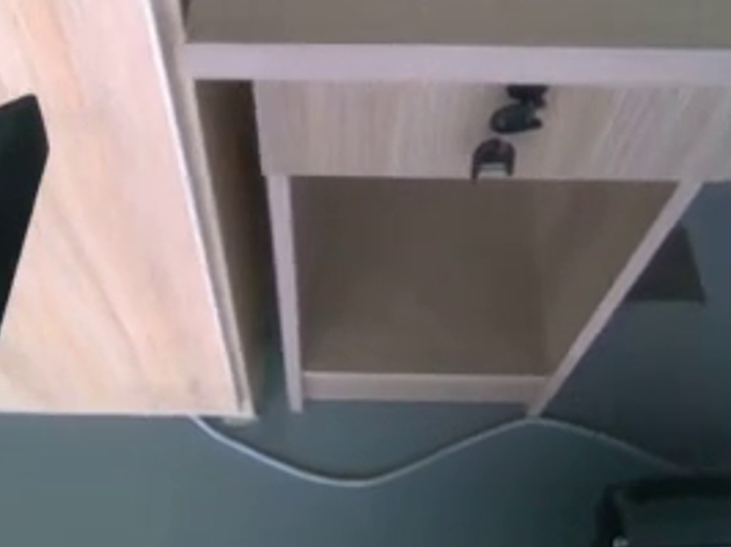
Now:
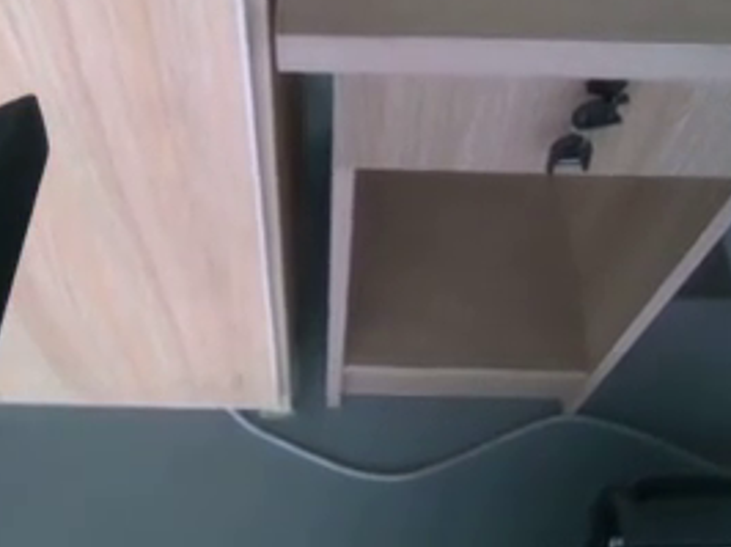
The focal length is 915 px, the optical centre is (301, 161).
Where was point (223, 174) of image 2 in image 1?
[153, 181]
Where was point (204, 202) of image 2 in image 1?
[137, 209]
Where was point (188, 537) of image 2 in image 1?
[148, 544]
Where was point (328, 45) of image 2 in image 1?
[244, 52]
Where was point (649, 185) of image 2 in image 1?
[598, 188]
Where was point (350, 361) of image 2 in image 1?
[307, 367]
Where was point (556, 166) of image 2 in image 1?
[480, 171]
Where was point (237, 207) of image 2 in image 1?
[171, 214]
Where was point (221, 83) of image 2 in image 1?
[139, 90]
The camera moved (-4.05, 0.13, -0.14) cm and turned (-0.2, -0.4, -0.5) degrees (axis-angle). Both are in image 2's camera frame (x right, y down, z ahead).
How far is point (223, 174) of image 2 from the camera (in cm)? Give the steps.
Same point in image 1: (153, 181)
Lens distortion: small
With the camera's turn undone = (153, 181) rotated by (0.2, 0.4, 0.5) degrees = (159, 177)
Disparity in x = 159 - 223 = -64 px
Pixels from centre = 159 - 301 = -142 px
Depth = (focal length × move right - pixels from centre × move ahead) / disparity = (915 × (-4.05) - (-142) × (-0.14)) / (-64) = (-3705.75 - 19.88) / (-64) = -3725.63 / (-64) = 58.2 cm
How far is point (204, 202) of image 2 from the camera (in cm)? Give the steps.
Same point in image 1: (137, 209)
Lens distortion: small
With the camera's turn undone = (137, 209) rotated by (0.2, 0.4, 0.5) degrees = (143, 204)
Disparity in x = 143 - 204 = -61 px
Pixels from centre = 143 - 301 = -158 px
Depth = (focal length × move right - pixels from centre × move ahead) / disparity = (915 × (-4.05) - (-158) × (-0.14)) / (-61) = (-3705.75 - 22.12) / (-61) = -3727.87 / (-61) = 61.1 cm
